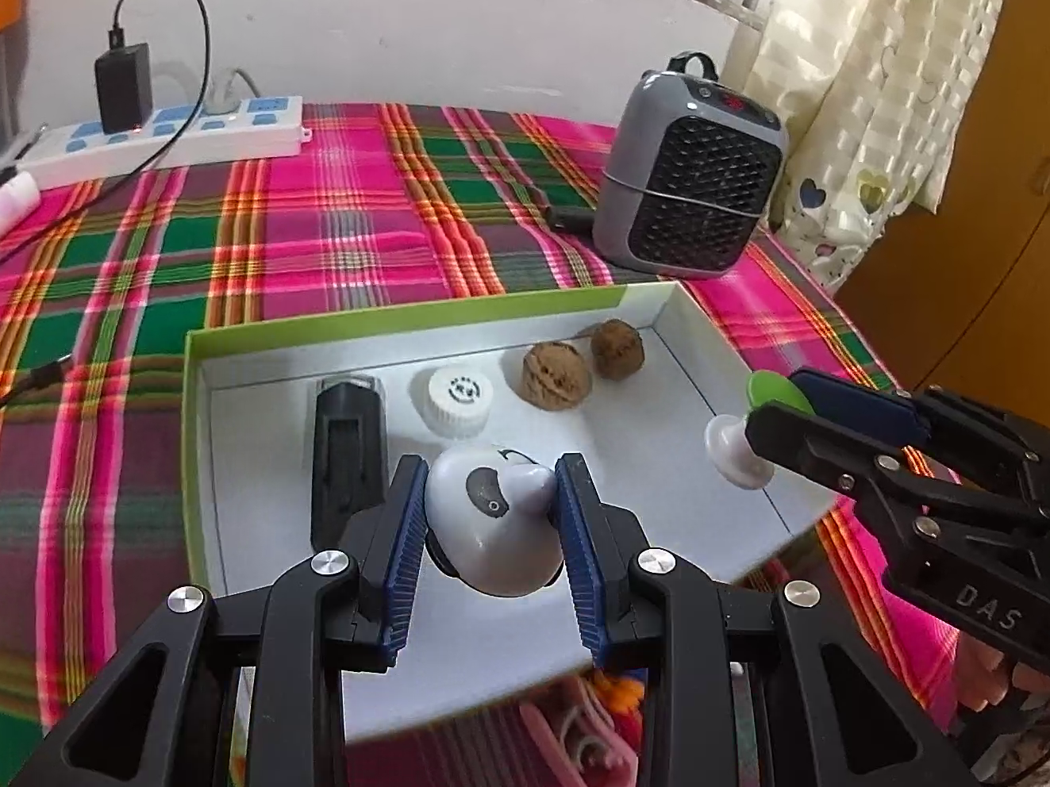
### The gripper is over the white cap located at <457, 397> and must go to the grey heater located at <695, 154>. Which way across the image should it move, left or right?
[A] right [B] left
A

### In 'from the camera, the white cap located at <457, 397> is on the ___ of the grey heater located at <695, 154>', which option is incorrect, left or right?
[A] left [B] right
B

